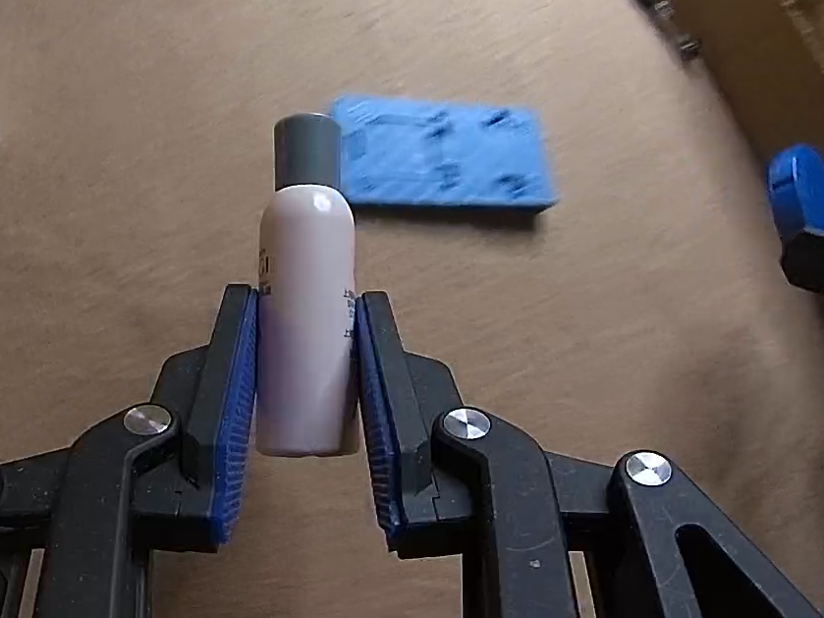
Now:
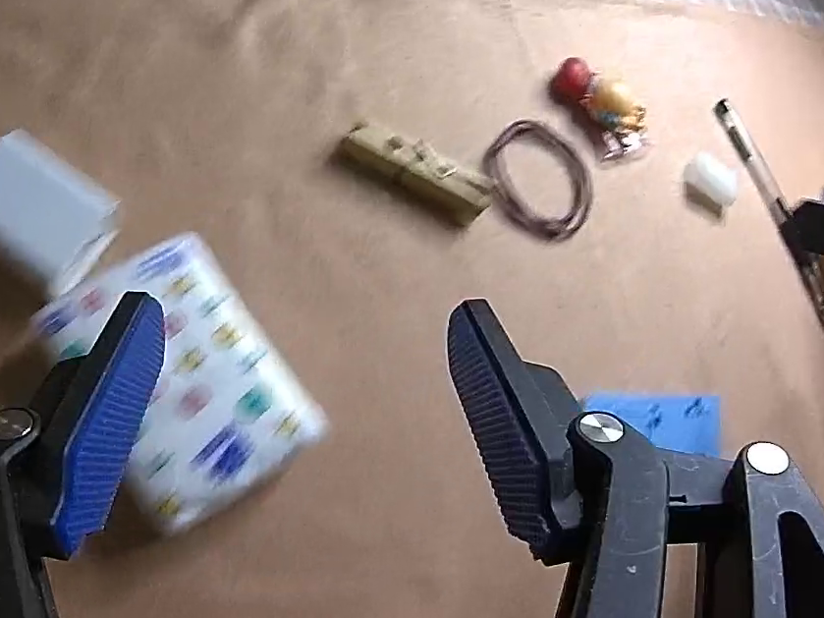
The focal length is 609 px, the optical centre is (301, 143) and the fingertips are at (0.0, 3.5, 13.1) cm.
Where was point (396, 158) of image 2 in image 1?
out of view
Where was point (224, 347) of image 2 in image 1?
out of view
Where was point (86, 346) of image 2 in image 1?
out of view
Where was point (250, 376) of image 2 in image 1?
out of view
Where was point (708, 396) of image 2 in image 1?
[519, 110]
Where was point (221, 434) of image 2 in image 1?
out of view
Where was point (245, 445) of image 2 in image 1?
out of view
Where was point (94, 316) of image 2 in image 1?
out of view
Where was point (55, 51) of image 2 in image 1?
out of view
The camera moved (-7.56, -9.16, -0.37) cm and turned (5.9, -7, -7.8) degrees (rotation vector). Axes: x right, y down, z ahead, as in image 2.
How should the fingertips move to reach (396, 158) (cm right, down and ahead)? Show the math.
In image 1: out of view, so can't triangulate
Estimated depth: about 23.9 cm
Right of the camera = (x - centre x) * depth / focal length = (396 - 301) * 23.9 / 609 = 3.7 cm
Down from the camera = (y - centre y) * depth / focal length = (158 - 143) * 23.9 / 609 = 0.6 cm
Offset = (right, down, depth) - fingertips = (3.7, 0.6, 23.9) - (0.0, 3.5, 13.1) = (3.7, -2.9, 10.8) cm
Between the fingers? no
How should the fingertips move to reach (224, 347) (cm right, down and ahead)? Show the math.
In image 1: out of view, so can't triangulate
Estimated depth: about 17.3 cm
Right of the camera: about -2.3 cm
Down from the camera: about 6.1 cm
Offset = (right, down, depth) - fingertips = (-2.3, 6.1, 17.3) - (0.0, 3.5, 13.1) = (-2.3, 2.6, 4.2) cm
Between the fingers? no
